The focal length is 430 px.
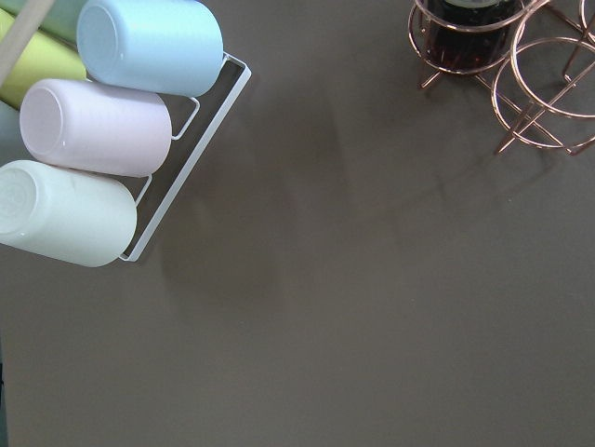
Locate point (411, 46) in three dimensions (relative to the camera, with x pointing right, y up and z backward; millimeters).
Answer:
(106, 168, -404)

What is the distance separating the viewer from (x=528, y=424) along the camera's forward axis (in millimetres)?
345

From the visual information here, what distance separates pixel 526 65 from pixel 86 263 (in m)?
0.40

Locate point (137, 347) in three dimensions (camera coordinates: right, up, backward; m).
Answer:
(-0.157, -0.119, -0.423)

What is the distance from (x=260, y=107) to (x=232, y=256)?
5.87 inches

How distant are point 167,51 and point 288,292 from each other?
0.732 ft

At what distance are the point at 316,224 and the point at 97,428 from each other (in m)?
0.29

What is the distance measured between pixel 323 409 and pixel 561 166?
0.29 m

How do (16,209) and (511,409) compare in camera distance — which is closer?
(16,209)

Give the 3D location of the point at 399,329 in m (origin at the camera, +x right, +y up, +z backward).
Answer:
(0.088, -0.089, -0.375)

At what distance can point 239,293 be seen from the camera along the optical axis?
1.340 ft

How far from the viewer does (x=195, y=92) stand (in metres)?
0.35

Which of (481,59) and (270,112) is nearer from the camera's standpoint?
(481,59)

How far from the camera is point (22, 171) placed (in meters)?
0.28

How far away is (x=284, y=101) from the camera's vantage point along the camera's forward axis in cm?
42.3

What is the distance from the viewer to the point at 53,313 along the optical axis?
446mm

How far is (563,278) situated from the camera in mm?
353

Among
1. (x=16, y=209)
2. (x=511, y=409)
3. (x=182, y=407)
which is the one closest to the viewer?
(x=16, y=209)

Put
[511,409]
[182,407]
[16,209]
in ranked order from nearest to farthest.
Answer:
1. [16,209]
2. [511,409]
3. [182,407]

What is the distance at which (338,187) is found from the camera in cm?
40.1

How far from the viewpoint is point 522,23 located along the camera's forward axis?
0.27 meters

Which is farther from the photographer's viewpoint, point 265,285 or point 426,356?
point 265,285

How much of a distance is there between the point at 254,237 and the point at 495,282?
0.22 m
